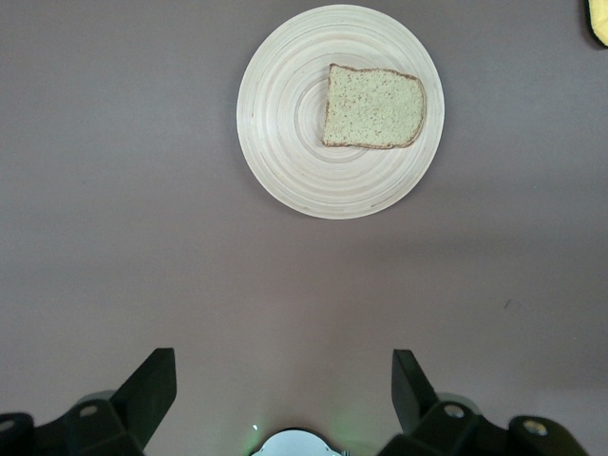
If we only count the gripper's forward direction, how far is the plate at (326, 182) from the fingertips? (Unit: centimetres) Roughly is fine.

43 cm

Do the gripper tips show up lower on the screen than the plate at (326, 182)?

yes

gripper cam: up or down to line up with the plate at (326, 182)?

up

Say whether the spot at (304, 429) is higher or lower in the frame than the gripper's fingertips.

lower

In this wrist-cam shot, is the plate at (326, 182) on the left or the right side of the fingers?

right

